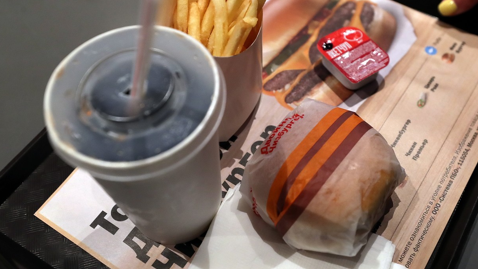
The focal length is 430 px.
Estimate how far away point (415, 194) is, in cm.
33.2
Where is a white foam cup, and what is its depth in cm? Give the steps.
Position in the image: (149, 142)
Opposite edges: (94, 38), (200, 233)
Apparent size = sqrt((200 - 94)^2 + (233 - 38)^2) = 222 px
Real size ≈ 11.3 cm
Distance = focal length * real size / apparent size = 430 * 11.3 / 222 = 21.9 cm
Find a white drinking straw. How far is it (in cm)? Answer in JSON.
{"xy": [144, 40], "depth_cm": 17.6}
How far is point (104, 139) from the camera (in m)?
0.207
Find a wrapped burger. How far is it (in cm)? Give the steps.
Position in the image: (323, 179)
Opposite edges: (244, 196), (396, 160)
Apparent size = sqrt((396 - 244)^2 + (196 - 160)^2) = 156 px
Real size ≈ 10.4 cm
Distance = focal length * real size / apparent size = 430 * 10.4 / 156 = 28.7 cm
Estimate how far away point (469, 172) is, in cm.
34.2
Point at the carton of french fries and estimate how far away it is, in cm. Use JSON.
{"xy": [220, 20], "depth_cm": 29.0}
